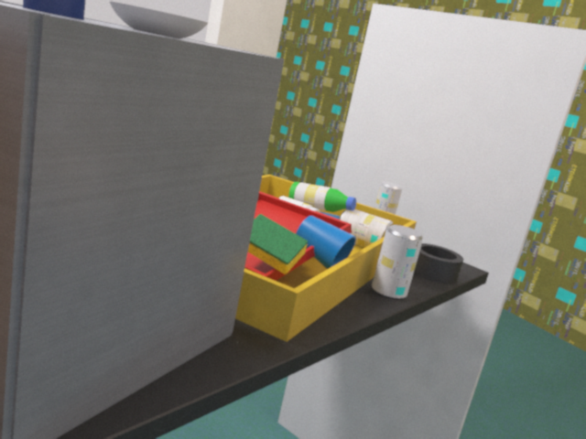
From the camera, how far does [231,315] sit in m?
0.75

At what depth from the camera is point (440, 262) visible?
3.699ft

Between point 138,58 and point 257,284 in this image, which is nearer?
point 138,58

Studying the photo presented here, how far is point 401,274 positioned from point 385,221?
0.813ft

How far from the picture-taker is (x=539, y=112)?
4.307ft

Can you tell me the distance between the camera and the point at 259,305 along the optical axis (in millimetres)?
792

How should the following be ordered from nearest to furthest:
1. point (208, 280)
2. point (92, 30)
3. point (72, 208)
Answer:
1. point (92, 30)
2. point (72, 208)
3. point (208, 280)

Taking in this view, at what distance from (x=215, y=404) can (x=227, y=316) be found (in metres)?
0.13

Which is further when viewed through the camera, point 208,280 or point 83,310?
point 208,280

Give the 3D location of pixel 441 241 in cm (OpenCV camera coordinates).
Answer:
(39.9, 6.0, 150.1)

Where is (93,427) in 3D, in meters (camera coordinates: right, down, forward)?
(-0.193, 0.202, 0.543)

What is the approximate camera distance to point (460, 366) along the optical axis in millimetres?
1500

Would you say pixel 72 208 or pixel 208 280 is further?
pixel 208 280

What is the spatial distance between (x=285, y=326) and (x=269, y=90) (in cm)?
32.5

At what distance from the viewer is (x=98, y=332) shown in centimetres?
52.5

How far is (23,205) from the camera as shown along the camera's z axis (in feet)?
1.36

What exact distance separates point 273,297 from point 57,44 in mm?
472

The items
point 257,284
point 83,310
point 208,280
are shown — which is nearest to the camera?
point 83,310

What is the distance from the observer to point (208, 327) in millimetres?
705

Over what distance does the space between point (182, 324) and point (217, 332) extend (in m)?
0.09

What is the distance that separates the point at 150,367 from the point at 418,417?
1.18 m

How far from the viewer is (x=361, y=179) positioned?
1.65 metres

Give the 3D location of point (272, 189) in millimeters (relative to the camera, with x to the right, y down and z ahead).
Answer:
(-53, -76, 1436)
